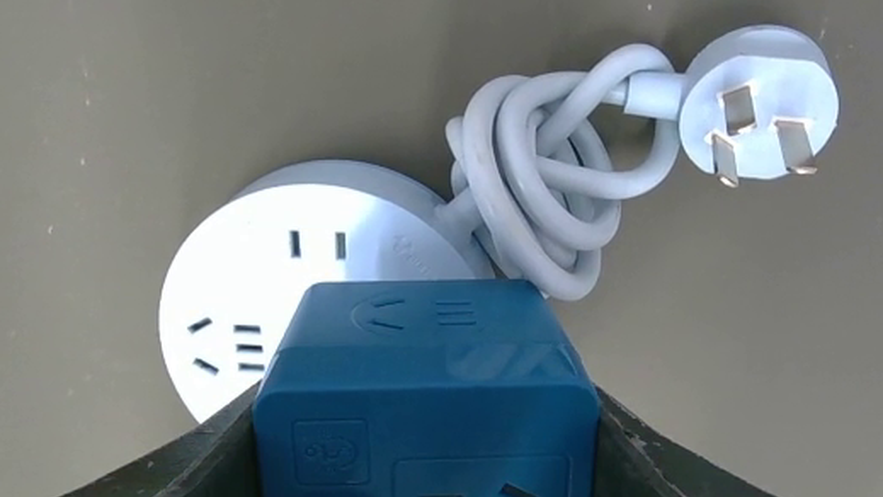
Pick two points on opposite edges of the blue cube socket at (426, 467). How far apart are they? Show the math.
Real span ≈ 5.5 cm
Endpoints: (262, 472), (590, 463)
Span in pixels = √((590 − 262)² + (472 − 463)²) = 328 px
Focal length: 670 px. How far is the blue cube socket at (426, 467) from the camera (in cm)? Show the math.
Distance from the camera = focal length × real span / span in pixels = 670 × 5.5 / 328 = 11.2 cm
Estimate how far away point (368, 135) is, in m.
0.194
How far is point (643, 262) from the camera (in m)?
0.204
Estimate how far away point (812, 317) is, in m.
0.208
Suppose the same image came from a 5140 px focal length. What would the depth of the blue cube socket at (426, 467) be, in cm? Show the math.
Distance from the camera = focal length × real span / span in pixels = 5140 × 5.5 / 328 = 86.2 cm
